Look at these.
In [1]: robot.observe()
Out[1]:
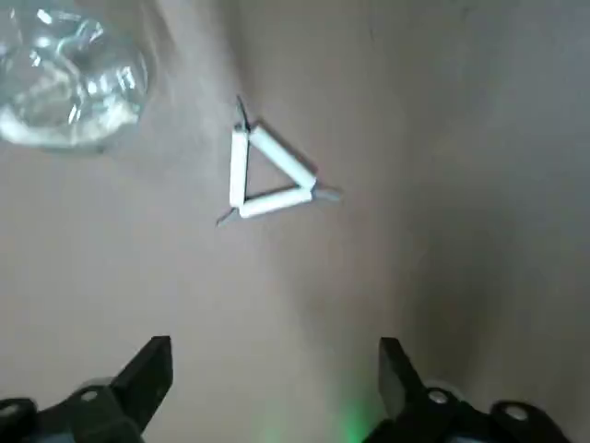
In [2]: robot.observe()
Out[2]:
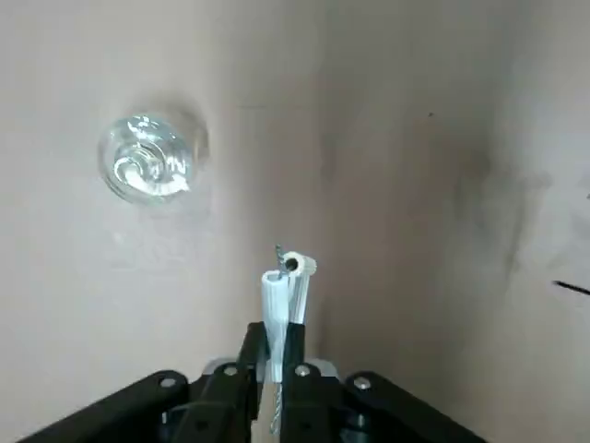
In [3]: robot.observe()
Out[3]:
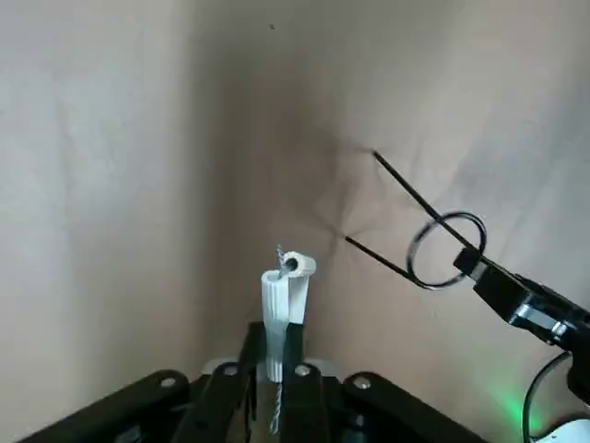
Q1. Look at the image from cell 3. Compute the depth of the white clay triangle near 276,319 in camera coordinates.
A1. About 15.4 cm from the camera.

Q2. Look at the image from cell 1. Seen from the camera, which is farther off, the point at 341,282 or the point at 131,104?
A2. It would be the point at 341,282.

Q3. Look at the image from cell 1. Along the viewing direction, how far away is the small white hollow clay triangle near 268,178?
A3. The camera is 26.3 cm from the small white hollow clay triangle near 268,178.

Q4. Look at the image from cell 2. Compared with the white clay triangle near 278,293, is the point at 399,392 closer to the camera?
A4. yep

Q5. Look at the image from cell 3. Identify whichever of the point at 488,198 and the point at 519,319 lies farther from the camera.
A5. The point at 488,198.

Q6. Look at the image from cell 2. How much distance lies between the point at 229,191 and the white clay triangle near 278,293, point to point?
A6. I'd say 23.2 cm.

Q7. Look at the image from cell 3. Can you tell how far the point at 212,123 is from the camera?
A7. Maybe 35.3 cm.

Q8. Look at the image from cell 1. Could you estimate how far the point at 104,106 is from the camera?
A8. Looks like 17.9 cm.

